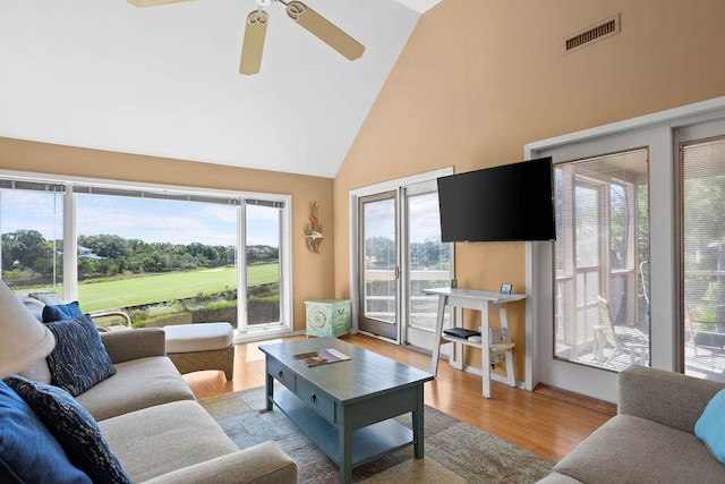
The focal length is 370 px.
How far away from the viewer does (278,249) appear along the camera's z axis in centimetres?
535

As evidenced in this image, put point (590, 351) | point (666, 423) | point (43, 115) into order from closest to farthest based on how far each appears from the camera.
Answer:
point (666, 423)
point (590, 351)
point (43, 115)

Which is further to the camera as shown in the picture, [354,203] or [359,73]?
[354,203]

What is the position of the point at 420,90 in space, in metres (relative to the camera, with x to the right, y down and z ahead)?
(0.66, -1.71, 4.14)

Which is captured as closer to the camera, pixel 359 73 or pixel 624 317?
pixel 624 317

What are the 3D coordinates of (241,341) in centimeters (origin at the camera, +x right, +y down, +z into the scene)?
(-159, 132, 485)

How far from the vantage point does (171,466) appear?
4.34 ft

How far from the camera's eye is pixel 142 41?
3178 mm

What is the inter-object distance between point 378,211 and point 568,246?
2514 millimetres

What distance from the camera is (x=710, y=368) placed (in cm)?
234

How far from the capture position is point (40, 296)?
272 cm

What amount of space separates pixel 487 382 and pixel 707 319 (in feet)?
4.94

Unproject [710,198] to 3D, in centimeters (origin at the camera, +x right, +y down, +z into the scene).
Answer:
(221, -27, 233)

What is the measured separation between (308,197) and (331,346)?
10.0ft

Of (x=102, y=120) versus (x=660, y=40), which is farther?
(x=102, y=120)

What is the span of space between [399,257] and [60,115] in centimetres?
383

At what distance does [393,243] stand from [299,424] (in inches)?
112

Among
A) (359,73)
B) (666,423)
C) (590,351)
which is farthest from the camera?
(359,73)

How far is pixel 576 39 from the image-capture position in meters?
2.83

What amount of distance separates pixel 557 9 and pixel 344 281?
401cm

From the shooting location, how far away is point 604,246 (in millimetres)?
2842

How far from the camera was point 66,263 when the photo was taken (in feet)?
12.7

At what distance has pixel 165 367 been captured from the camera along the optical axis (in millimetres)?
2389
